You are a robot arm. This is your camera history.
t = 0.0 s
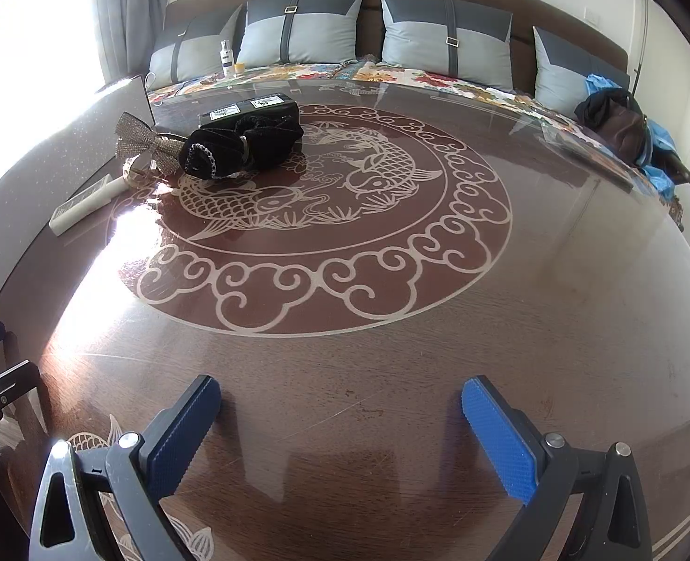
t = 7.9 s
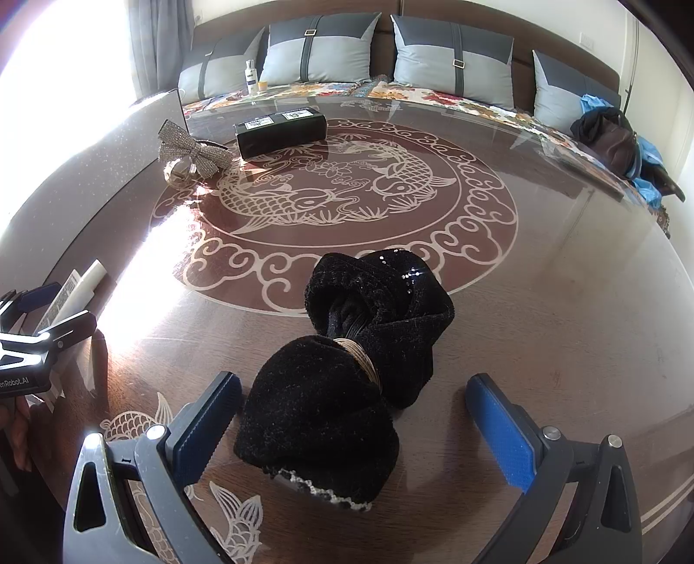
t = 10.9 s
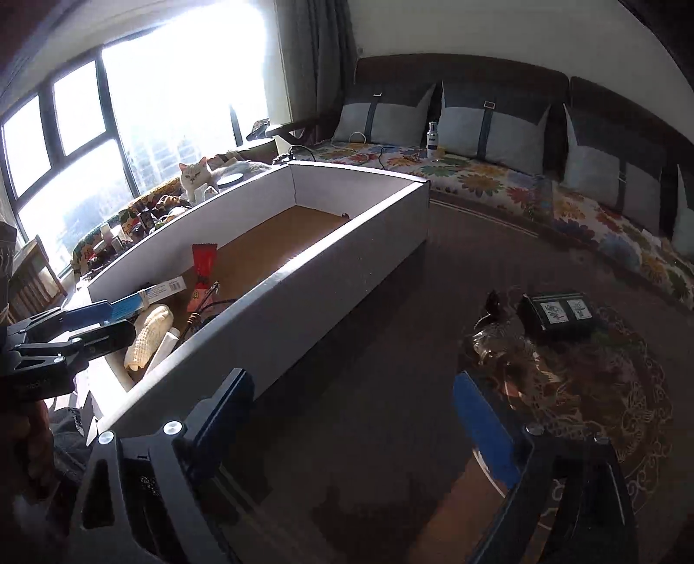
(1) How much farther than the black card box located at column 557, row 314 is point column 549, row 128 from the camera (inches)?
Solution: 21.8 inches
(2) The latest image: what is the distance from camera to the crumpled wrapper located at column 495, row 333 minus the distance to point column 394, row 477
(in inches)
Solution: 1.1 inches
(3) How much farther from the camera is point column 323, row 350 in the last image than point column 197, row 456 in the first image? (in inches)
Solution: 7.4 inches
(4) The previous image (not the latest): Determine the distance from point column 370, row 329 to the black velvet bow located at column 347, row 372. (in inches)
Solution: 0.8 inches
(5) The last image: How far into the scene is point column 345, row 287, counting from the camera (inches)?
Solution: 11.4 inches
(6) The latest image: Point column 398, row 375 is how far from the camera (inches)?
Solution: 9.9 inches
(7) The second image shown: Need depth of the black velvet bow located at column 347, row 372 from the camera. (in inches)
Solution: 3.2 inches
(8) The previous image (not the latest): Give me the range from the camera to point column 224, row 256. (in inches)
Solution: 6.5 inches
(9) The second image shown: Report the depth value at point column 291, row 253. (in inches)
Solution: 6.4 inches
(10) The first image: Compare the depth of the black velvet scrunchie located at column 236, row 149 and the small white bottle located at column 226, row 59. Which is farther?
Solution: The small white bottle
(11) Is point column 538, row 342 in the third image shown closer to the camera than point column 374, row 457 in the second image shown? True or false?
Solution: False
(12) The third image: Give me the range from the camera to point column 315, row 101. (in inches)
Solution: 55.3 inches
